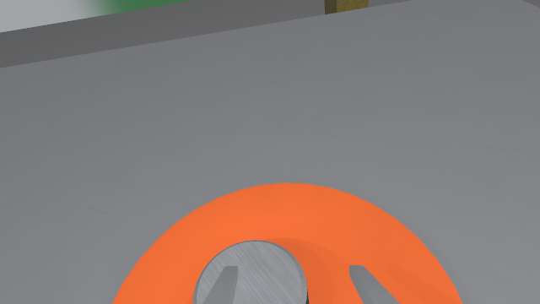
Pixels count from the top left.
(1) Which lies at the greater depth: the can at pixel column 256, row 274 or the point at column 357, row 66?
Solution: The point at column 357, row 66
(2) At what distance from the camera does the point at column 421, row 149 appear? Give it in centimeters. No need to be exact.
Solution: 38 centimeters
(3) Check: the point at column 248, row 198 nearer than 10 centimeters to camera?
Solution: No
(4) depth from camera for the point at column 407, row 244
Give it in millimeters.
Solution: 274 millimeters
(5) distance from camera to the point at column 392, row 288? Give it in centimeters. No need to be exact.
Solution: 26 centimeters
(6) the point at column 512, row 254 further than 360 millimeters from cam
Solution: No
